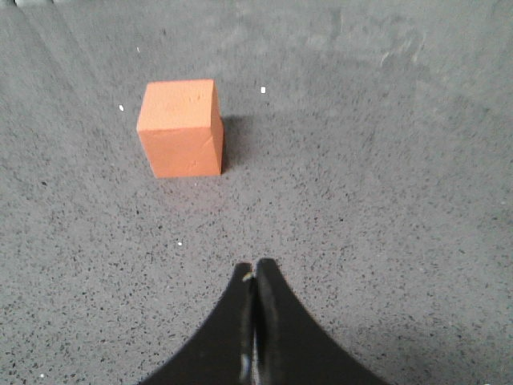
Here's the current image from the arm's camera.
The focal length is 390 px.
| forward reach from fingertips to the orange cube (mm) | 213 |
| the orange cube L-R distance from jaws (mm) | left: 63 |
